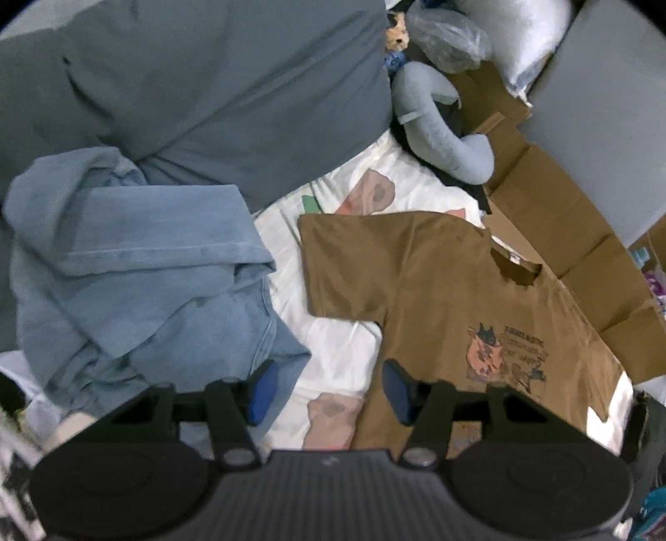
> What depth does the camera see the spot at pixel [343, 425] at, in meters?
0.370 meters
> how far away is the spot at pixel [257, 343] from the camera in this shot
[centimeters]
35.6 centimeters
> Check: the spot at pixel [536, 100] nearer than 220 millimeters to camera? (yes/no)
No
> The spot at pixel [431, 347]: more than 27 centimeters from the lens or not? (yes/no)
Yes
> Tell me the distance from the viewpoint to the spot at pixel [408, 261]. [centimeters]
49.6 centimeters
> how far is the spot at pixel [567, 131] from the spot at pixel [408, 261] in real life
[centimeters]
55.0 centimeters
